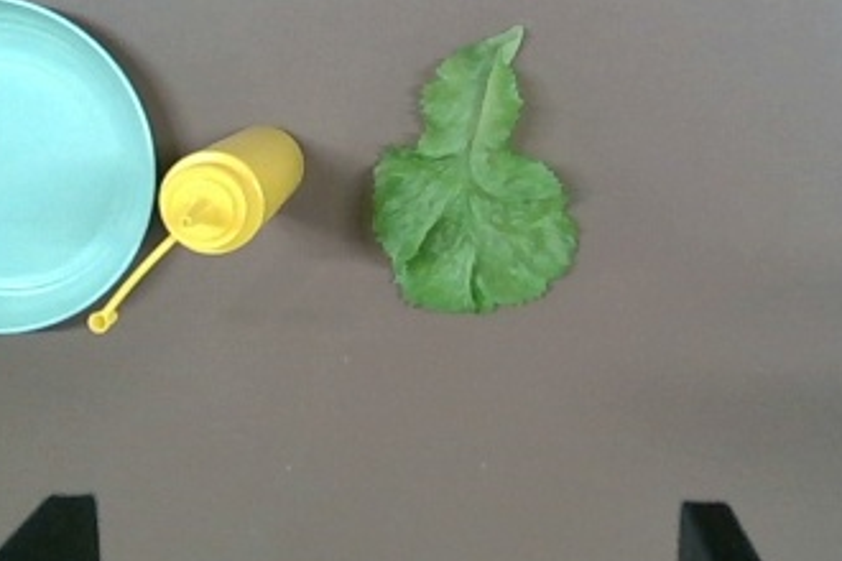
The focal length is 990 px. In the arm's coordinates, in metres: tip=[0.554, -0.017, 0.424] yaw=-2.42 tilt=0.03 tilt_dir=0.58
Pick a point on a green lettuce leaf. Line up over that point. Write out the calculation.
Green lettuce leaf: at (475, 200)
Going straight down, the gripper lands at: (457, 188)
Error right in the image ≈ 0.010 m
Error up in the image ≈ -0.008 m
Image right, in the arm's axes = (cos(yaw), sin(yaw)) = (cos(-2.42), sin(-2.42)) = (-0.751, -0.661)
Image up, in the arm's axes = (-sin(yaw), cos(yaw)) = (0.661, -0.751)
Move = error right × image right + error up × image up = 0.010 × (-0.751, -0.661) + (-0.008) × (0.661, -0.751) = (-0.013, -0.001) m
Goal = tip + move = (0.554, -0.017) + (-0.013, -0.001) = (0.541, -0.018) m
Length of the move = √((-0.013)² + (-0.001)²) = 0.013 m
Lined up to begin with (within 0.02 m)? 0.013 < 0.02, so yes
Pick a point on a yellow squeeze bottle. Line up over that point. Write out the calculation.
Yellow squeeze bottle: at (233, 189)
Going straight down, the gripper lands at: (457, 188)
Error right in the image ≈ -0.095 m
Error up in the image ≈ 0.019 m
Image right, in the arm's axes = (cos(yaw), sin(yaw)) = (cos(-2.42), sin(-2.42)) = (-0.751, -0.661)
Image up, in the arm's axes = (-sin(yaw), cos(yaw)) = (0.661, -0.751)
Move = error right × image right + error up × image up = -0.095 × (-0.751, -0.661) + 0.019 × (0.661, -0.751) = (0.084, 0.049) m
Goal = tip + move = (0.554, -0.017) + (0.084, 0.049) = (0.638, 0.032) m
Length of the move = √(0.084² + 0.049²) = 0.097 m
Lined up to begin with (within 0.02 m)? 0.097 ≥ 0.02, so no
